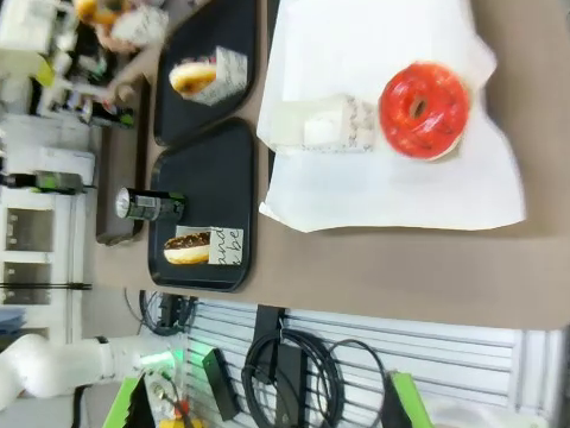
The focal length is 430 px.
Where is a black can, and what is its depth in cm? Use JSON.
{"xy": [139, 205], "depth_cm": 69.1}
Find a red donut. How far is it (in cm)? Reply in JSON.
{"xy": [424, 104], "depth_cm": 35.5}
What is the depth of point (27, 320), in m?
3.922
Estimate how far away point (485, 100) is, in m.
0.341
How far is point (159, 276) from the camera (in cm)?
83.2
